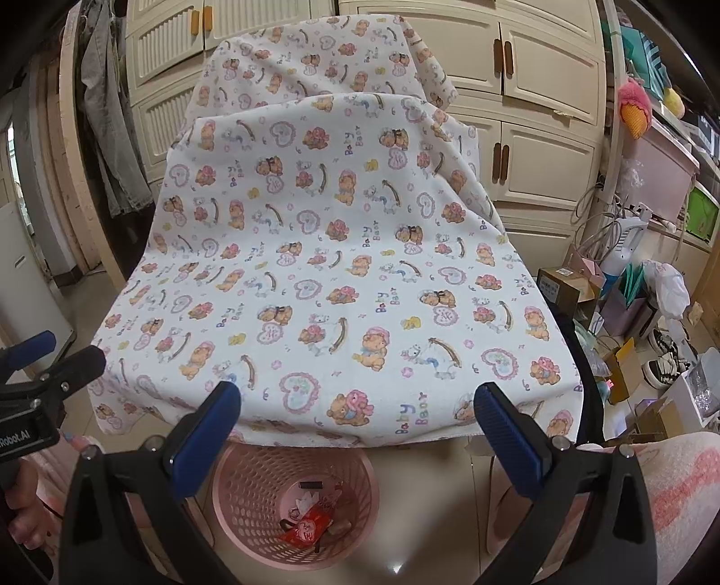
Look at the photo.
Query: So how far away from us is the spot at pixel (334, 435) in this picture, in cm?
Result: 20.4 centimeters.
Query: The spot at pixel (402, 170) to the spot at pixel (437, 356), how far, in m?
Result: Looks like 0.233 meters.
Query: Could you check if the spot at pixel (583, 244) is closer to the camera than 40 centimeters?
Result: nope
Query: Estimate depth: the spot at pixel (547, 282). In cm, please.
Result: The depth is 60.9 centimeters.
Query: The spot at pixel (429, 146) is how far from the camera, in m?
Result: The spot at pixel (429, 146) sits about 0.311 meters away.
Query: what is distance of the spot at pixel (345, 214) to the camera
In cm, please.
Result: It's about 35.9 centimeters away.
